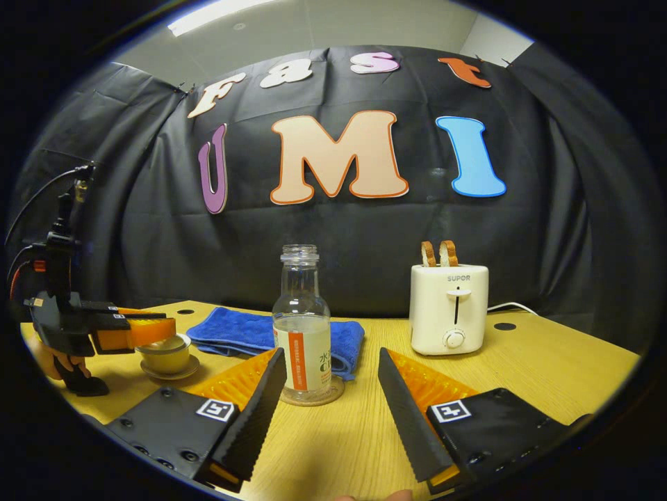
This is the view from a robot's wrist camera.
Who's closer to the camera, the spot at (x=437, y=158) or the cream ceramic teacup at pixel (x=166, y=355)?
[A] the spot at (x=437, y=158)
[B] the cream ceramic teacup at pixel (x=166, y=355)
[B] the cream ceramic teacup at pixel (x=166, y=355)
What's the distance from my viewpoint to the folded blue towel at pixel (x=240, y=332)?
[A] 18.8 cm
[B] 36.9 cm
[B] 36.9 cm
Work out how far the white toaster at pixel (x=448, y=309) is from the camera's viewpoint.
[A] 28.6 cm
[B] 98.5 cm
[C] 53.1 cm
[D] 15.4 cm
[A] 28.6 cm
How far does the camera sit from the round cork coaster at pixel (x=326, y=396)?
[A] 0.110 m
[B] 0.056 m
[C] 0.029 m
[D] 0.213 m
[D] 0.213 m
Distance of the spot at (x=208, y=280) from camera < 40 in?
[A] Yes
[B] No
[A] Yes
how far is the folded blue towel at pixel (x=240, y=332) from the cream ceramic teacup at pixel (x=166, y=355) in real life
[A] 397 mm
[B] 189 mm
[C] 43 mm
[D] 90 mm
[B] 189 mm
